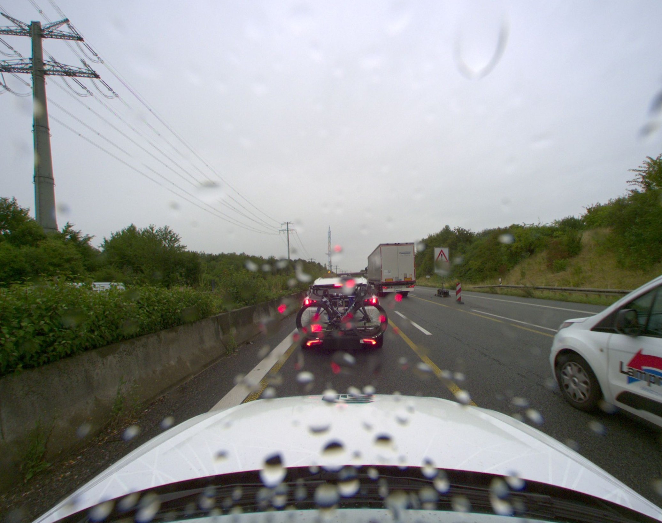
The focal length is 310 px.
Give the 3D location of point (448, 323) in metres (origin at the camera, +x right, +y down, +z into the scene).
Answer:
(3.83, 1.99, 9.82)

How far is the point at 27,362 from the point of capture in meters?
2.73

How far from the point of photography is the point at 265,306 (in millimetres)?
10090

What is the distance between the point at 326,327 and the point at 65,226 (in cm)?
4405

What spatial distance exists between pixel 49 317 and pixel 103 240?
182 ft

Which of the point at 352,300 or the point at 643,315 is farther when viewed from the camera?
the point at 352,300

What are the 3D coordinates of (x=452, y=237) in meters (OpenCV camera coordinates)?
(22.71, -4.36, 56.86)

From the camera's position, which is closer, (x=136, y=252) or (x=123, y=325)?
(x=123, y=325)

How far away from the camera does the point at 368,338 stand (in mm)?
5515

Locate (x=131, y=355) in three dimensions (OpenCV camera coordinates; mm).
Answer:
(-2453, 1154, 3890)

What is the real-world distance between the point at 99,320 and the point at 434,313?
11.6 m

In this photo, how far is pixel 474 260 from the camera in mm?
40725

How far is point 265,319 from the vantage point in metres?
9.73

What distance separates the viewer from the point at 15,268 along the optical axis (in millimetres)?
23176

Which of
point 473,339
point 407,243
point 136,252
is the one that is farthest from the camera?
point 136,252

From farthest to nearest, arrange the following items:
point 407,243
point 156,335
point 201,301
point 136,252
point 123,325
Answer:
point 136,252, point 407,243, point 201,301, point 156,335, point 123,325

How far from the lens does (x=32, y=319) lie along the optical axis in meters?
2.80

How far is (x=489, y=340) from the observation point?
7.03 m

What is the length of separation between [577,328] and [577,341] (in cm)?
19

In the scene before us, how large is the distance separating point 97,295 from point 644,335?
5516 millimetres

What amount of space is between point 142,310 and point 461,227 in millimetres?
59187

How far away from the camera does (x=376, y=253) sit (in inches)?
1020

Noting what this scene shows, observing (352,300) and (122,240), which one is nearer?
(352,300)
